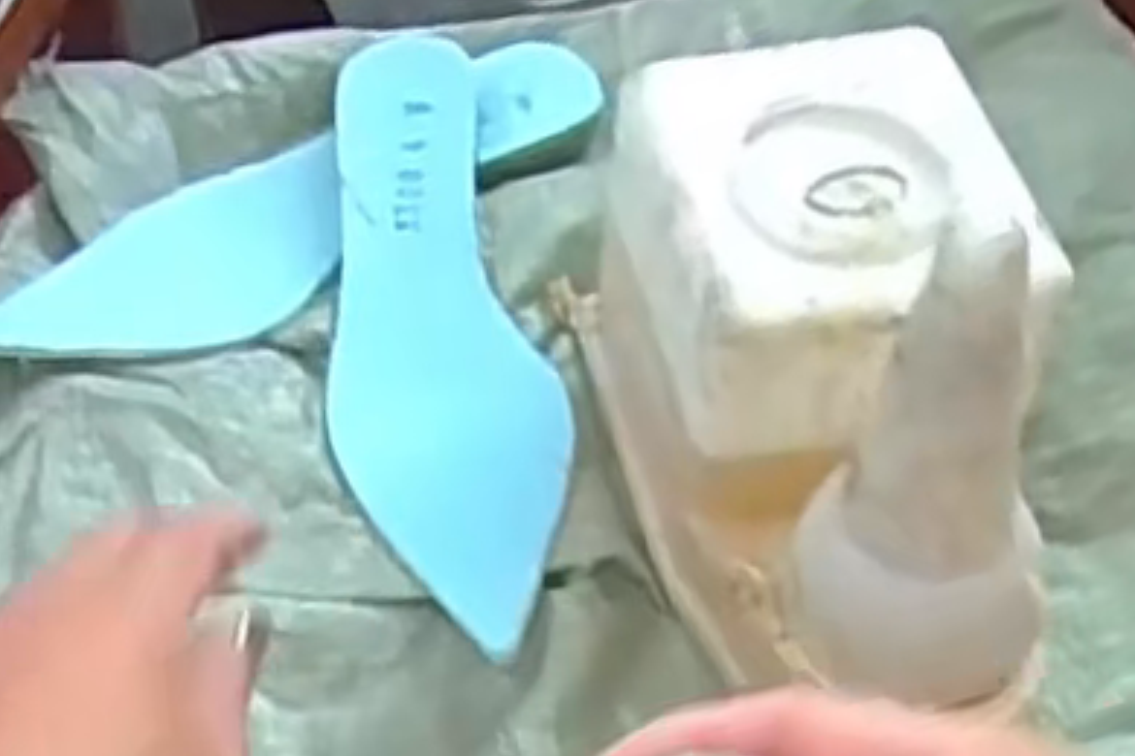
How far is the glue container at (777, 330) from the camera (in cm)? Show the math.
Edges: (910, 27), (914, 705)
Real size ≈ 18.9 cm
Apparent size = √((914 - 910)² + (705 - 27)²) = 678 px
Focal length ≈ 1670 px
Depth = focal length · real size / apparent size = 1670 · 18.9 / 678 = 46.6 cm
